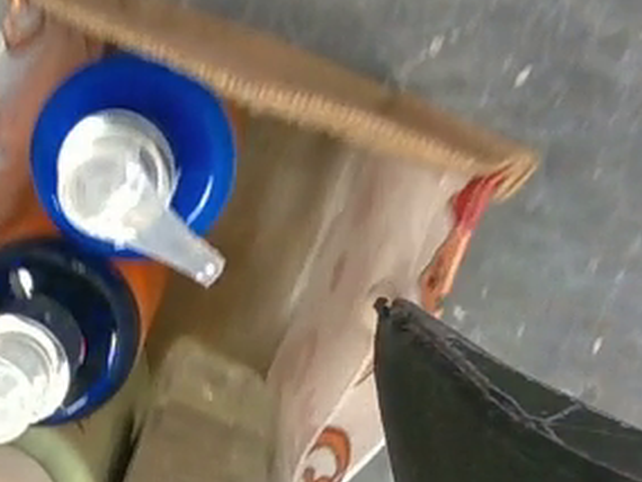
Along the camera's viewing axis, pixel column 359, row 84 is 350 millimetres out.
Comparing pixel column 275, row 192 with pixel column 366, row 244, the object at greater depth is pixel column 275, row 192.
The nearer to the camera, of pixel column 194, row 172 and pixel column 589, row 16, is pixel column 194, row 172.
